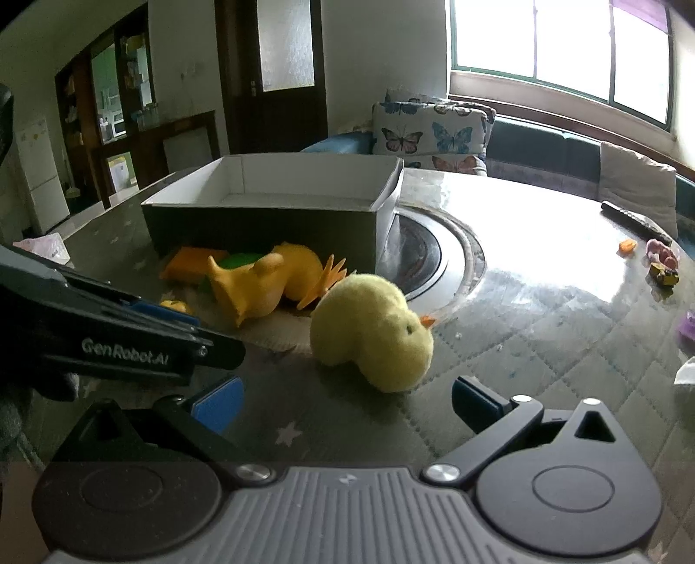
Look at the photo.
Q1. Is pixel column 224, row 40 nearer the camera than pixel column 241, row 68, or is it the reverse? Answer in a sentence.
A1. Looking at pixel column 224, row 40 and pixel column 241, row 68, the camera sits closer to pixel column 224, row 40.

Q2. What's the range from the camera to pixel column 153, row 228? Answer in a sentence.
A2. The distance from the camera to pixel column 153, row 228 is 1.1 ft.

Q3. For this image, determine the depth of pixel column 145, row 67. Answer in a sentence.
A3. In camera coordinates, pixel column 145, row 67 has a depth of 6.8 ft.

Q4. Depth comparison between pixel column 465, row 388 and pixel column 374, row 330: which is farther? Answer in a sentence.
A4. Out of pixel column 465, row 388 and pixel column 374, row 330, the one further from the camera is pixel column 374, row 330.

Q5. What depth does the camera see pixel column 147, row 144 at? Tell me briefly.
A5. The depth of pixel column 147, row 144 is 5.7 ft.

Q6. Pixel column 153, row 228 from pixel column 374, row 330, distance? Answer in a sentence.
A6. The distance from pixel column 153, row 228 to pixel column 374, row 330 is 1.0 ft.

Q7. how far pixel column 145, row 67 from pixel column 465, row 388
Answer in a sentence.
A7. A string stretched from pixel column 145, row 67 to pixel column 465, row 388 would measure 12.0 ft.

Q8. Distance, pixel column 147, row 144 to pixel column 241, row 68? Answer in a sentence.
A8. In the real scene, pixel column 147, row 144 and pixel column 241, row 68 are separated by 3.2 ft, point to point.

